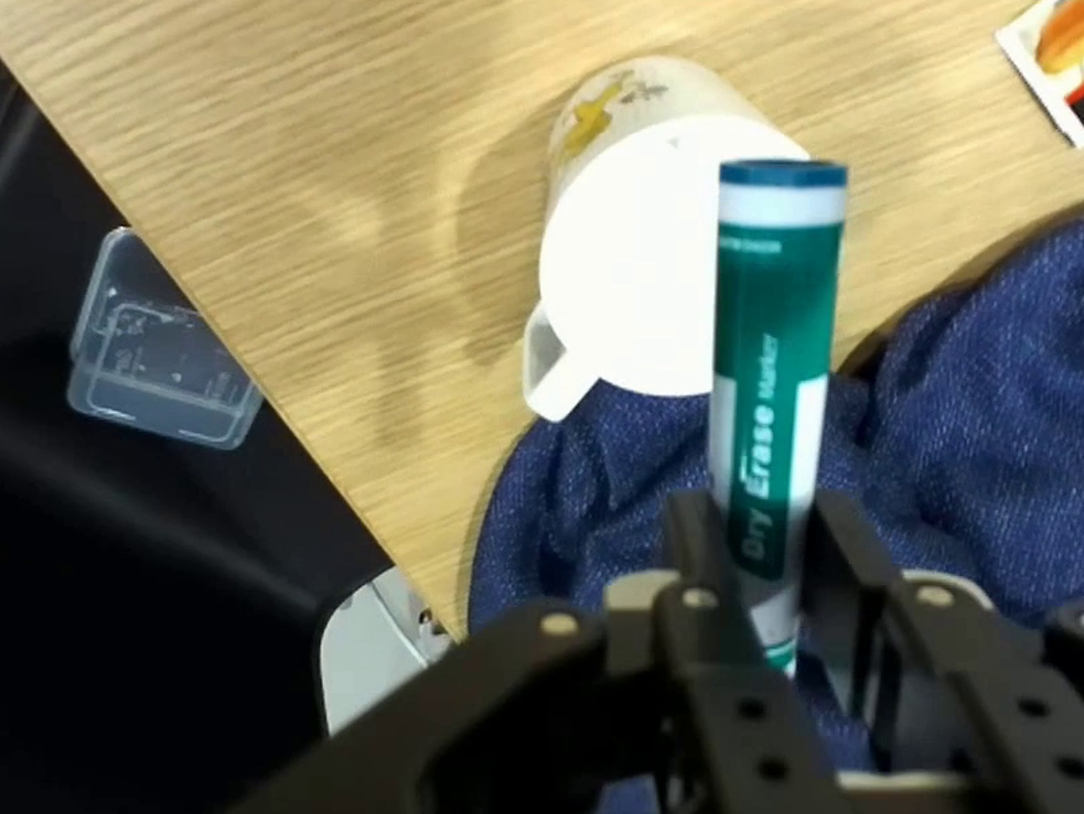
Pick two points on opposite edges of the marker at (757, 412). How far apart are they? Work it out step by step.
True span ≈ 1.7 cm
Edge pixels: (711, 410), (824, 417)
Span in pixels = √((824 − 711)² + (417 − 410)²) = 113 px
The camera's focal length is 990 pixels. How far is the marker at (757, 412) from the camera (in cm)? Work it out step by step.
Distance from the camera = focal length × true span ÷ span in pixels = 990 × 1.7 ÷ 113 = 14.9 cm
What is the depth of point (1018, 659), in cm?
11.0
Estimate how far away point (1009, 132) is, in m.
0.37
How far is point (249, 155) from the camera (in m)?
0.34
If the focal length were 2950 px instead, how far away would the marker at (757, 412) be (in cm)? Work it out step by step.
Distance from the camera = focal length × true span ÷ span in pixels = 2950 × 1.7 ÷ 113 = 44.4 cm
